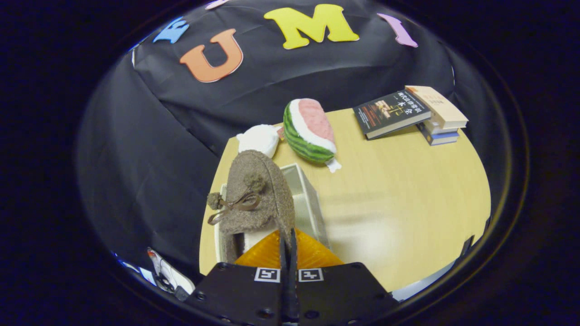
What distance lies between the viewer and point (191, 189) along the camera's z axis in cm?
78.7

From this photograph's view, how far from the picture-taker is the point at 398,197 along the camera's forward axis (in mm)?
306

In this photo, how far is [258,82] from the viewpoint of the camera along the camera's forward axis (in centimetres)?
57.0

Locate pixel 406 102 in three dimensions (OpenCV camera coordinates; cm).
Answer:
(40.3, -26.2, 35.2)

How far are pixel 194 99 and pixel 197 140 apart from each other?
0.330 meters

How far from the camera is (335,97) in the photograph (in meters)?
0.632

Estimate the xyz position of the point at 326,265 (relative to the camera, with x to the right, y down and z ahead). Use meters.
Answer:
(0.021, 0.076, 0.073)

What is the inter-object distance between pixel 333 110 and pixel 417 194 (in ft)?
1.983

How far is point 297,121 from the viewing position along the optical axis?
15.97 inches

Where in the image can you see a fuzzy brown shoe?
(256, 198)

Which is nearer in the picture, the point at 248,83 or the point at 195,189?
the point at 248,83

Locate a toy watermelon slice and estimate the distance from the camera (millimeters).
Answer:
(311,131), 390 millimeters

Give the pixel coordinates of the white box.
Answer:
(312, 204)

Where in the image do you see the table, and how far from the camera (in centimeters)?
(408, 204), 28.1 centimeters

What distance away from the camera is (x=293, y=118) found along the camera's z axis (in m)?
0.416

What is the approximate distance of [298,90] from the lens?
61.2 cm

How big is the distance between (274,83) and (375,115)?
0.473m

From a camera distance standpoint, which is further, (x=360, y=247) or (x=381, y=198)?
(x=381, y=198)

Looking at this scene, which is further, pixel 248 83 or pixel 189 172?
pixel 189 172

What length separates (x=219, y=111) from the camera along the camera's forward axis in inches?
27.27

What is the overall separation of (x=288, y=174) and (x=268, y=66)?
0.578 meters
